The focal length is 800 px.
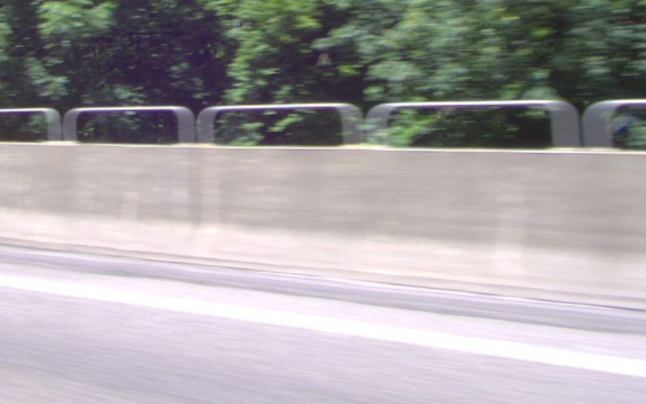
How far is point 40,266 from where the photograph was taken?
814cm

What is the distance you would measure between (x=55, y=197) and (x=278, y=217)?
2.90 m

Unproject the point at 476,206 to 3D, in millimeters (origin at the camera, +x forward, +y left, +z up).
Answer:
(7408, -1311, -25)

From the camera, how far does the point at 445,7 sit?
12016 millimetres

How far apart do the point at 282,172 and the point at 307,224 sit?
22.0 inches

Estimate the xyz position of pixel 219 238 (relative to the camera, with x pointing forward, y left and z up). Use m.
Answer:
(8.32, 1.09, -0.36)

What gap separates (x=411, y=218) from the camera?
25.1 feet

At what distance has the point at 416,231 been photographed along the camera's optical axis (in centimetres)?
759

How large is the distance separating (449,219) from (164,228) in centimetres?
302

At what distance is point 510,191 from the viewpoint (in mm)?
7317

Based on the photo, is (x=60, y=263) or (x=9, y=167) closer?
(x=60, y=263)

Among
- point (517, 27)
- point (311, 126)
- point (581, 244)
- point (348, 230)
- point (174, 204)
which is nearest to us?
point (581, 244)

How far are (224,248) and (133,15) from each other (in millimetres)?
13917

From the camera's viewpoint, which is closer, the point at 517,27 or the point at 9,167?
the point at 9,167

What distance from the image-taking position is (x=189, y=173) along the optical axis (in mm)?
8483

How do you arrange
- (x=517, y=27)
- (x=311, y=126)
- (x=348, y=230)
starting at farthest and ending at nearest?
(x=311, y=126) > (x=517, y=27) > (x=348, y=230)

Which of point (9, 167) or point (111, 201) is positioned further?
point (9, 167)

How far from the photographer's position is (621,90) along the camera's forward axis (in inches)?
549

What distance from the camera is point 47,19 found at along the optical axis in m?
15.8

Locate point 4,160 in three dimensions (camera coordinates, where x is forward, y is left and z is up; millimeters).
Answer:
(9484, 3953, 463)

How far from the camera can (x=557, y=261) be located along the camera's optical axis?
7159 millimetres

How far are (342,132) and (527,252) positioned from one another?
37.6ft

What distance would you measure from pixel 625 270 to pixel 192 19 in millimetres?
13294
